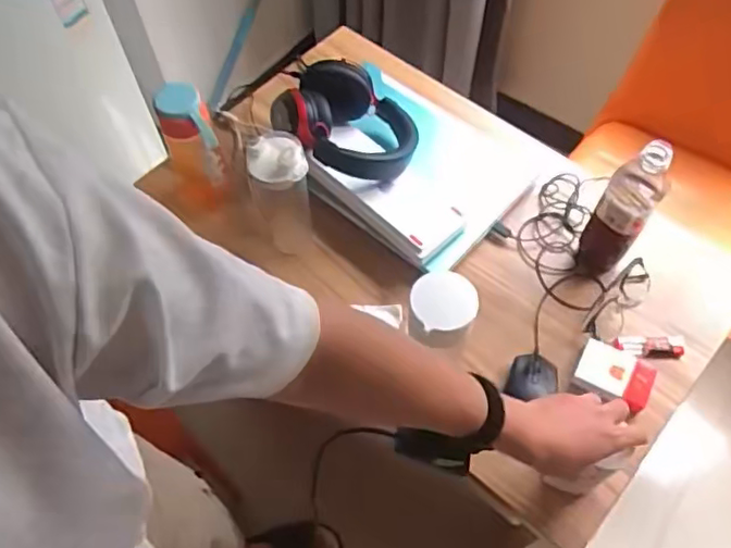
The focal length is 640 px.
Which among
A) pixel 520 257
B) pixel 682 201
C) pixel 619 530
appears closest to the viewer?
pixel 520 257

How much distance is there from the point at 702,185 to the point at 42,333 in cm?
141.5

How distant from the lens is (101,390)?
0.338 m

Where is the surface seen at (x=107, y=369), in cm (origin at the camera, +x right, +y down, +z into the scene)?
(-13.5, 5.0, 33.6)

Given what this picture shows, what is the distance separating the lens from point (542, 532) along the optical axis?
724mm

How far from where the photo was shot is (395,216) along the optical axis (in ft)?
2.908

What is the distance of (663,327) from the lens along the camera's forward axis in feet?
2.790

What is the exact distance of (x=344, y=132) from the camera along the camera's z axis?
38.14 inches

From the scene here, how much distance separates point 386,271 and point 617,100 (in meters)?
0.805

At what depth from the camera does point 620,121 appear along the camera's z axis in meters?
1.462

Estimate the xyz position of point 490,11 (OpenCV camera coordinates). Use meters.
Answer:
(0.362, -0.763, 1.861)

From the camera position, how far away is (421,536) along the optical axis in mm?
1356

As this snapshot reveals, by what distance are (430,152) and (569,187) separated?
21.4cm

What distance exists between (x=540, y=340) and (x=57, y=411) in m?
0.671

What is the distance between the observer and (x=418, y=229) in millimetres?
868

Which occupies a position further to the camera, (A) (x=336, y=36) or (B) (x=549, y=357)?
(A) (x=336, y=36)

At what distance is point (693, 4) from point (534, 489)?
97.9 centimetres

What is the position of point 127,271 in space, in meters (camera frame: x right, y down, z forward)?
(-0.107, -0.001, 0.287)

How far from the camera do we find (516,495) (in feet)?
2.430

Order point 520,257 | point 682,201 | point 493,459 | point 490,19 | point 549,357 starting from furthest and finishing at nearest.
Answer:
point 490,19
point 682,201
point 520,257
point 549,357
point 493,459

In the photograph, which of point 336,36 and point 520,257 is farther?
point 336,36

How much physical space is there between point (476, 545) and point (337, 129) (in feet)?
2.947

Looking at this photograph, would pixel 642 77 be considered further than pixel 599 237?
Yes
